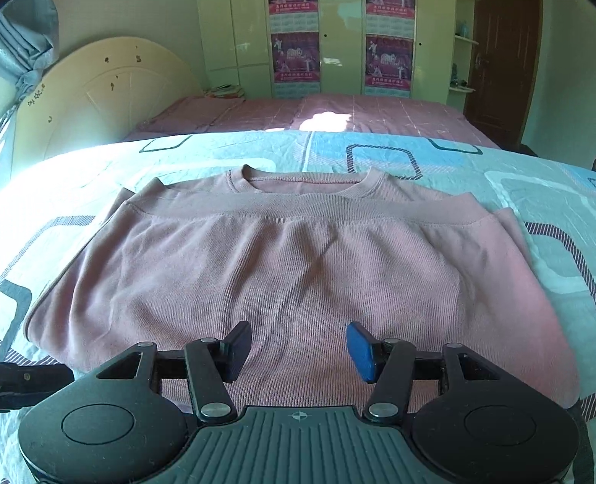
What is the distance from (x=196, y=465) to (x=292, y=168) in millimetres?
380

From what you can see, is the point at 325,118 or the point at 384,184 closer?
the point at 384,184

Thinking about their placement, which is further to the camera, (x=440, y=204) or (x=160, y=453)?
(x=440, y=204)

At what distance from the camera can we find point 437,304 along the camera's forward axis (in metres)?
0.205

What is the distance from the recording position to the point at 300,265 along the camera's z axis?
0.235 m

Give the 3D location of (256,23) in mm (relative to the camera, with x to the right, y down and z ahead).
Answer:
(-337, -1808, 1819)

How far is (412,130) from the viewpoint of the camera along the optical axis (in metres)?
1.117

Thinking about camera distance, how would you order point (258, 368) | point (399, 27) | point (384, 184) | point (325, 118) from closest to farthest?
point (258, 368) → point (384, 184) → point (325, 118) → point (399, 27)

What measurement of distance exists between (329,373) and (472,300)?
0.447 feet

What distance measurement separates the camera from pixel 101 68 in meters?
0.993

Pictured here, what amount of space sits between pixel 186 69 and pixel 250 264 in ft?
7.272

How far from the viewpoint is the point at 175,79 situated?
168.2 centimetres

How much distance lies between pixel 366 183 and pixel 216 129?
1.301 m

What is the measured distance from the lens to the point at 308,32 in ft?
6.048

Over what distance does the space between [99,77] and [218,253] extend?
147.5 centimetres

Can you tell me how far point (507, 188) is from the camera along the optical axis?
33.8 cm

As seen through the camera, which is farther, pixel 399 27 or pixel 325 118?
pixel 399 27

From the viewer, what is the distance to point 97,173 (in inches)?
18.16

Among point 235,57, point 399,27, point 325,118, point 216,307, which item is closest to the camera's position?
point 216,307

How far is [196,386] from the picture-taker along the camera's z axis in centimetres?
6.4

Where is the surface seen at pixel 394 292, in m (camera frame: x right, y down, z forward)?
(0.077, 0.040, 0.216)

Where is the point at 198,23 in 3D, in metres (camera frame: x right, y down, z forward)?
(-0.851, -1.895, 1.811)

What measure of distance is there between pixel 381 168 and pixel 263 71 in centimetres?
224.1
